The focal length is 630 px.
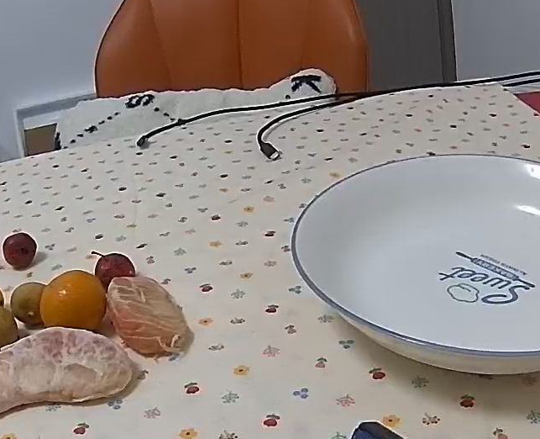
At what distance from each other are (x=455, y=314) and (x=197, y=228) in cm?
20.2

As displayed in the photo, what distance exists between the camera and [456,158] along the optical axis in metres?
0.408

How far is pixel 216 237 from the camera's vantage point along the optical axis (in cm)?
43.1

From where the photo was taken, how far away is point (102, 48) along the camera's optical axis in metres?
1.044

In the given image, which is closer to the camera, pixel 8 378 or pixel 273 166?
pixel 8 378

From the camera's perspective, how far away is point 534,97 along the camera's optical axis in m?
0.638

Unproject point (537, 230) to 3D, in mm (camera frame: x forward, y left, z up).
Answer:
(365, -167, -3)

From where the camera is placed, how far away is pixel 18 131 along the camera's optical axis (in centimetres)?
180.5

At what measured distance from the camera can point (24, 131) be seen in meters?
1.790

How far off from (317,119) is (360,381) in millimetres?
387

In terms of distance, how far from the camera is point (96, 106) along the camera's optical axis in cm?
102.2

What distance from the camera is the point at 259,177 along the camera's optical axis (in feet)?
1.704

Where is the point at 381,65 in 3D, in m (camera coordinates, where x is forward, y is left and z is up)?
(1.907, -0.359, 0.479)

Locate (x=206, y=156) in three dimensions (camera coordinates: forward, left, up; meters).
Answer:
(0.576, 0.058, 0.058)

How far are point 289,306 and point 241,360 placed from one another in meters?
0.052

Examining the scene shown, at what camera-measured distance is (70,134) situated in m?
1.004

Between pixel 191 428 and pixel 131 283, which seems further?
pixel 131 283

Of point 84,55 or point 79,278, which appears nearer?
point 79,278

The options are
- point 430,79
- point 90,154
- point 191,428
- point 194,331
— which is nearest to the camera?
point 191,428

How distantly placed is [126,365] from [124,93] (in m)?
0.826

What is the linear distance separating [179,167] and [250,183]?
0.087 m

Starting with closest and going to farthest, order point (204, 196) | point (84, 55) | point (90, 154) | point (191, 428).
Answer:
point (191, 428)
point (204, 196)
point (90, 154)
point (84, 55)

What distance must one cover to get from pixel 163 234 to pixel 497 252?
23.0 cm
